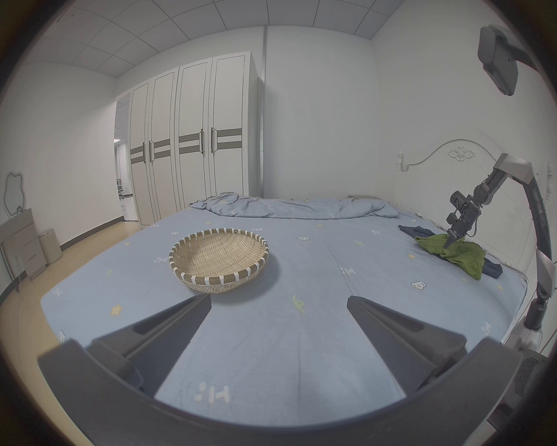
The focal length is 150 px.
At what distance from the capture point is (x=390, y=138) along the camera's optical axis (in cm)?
135.7

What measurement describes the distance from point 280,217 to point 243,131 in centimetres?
91.6

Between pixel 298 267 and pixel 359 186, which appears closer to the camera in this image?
pixel 298 267

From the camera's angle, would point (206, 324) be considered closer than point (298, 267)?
Yes

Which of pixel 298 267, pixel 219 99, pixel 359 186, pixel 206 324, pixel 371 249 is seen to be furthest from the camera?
pixel 359 186

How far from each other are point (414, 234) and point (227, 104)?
1737 mm

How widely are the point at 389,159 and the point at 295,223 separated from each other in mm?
1539

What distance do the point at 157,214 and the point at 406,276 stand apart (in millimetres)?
2199

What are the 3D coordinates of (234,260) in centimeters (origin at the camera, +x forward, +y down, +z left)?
(46.3, 11.9, 14.8)

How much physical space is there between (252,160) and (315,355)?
5.383 ft

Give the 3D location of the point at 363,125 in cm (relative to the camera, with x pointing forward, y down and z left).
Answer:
(158.1, -125.8, -107.2)

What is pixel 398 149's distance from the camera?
1246 millimetres

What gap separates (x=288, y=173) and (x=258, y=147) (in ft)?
1.628

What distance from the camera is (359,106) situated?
1.485 meters

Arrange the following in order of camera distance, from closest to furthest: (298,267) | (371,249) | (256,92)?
(298,267), (371,249), (256,92)

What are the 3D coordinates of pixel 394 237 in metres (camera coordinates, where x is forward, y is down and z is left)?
(0.635, 0.074, -0.568)

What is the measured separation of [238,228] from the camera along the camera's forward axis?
0.722 m

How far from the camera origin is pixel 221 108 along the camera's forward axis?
1125mm

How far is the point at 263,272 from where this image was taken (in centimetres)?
41.3

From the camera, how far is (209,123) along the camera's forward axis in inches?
46.10

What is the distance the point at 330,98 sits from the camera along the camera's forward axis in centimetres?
148.2

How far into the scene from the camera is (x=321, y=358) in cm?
19.0

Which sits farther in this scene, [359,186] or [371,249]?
[359,186]
